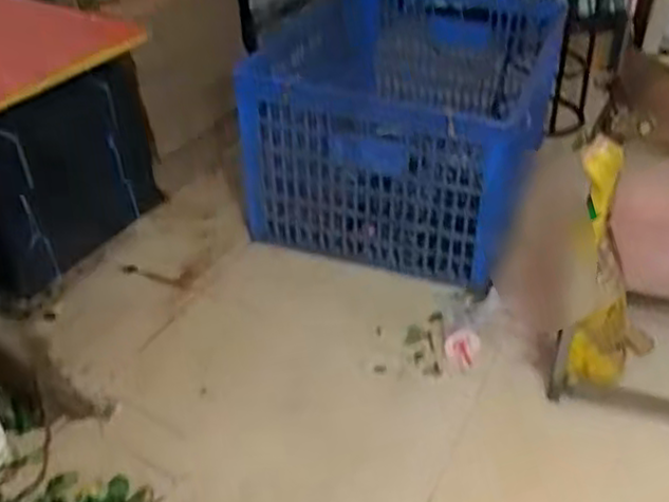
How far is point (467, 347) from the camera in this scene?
204.9 centimetres

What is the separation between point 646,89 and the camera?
1.757 meters

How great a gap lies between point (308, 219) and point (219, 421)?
2.338ft

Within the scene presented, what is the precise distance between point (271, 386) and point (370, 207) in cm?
67.0

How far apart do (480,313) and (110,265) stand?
1.090 meters

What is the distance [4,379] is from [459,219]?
1.215 m

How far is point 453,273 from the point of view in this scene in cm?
232.5

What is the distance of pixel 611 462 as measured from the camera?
1753 mm

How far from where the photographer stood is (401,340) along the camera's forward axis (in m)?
2.076

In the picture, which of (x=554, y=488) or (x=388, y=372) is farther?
(x=388, y=372)

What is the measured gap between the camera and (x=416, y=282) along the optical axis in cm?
231.3

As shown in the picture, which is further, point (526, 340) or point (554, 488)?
point (526, 340)

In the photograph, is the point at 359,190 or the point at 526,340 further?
the point at 359,190

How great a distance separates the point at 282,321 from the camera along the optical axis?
82.01 inches

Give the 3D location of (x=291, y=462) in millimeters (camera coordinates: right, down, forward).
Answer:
(-97, 485, 1805)

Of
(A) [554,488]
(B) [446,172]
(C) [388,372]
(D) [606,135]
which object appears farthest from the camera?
(B) [446,172]

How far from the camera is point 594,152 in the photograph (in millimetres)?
1530

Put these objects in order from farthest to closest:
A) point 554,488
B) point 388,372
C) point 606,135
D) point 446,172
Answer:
point 446,172 > point 388,372 > point 554,488 > point 606,135

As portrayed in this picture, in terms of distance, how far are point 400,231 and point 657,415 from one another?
0.935m

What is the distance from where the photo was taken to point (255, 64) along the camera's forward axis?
2110mm

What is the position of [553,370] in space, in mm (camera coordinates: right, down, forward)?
(542, 297, 1875)

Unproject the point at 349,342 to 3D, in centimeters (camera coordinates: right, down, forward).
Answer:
(4.1, 24.1, 204.9)

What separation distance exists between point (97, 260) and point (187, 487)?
0.868 m
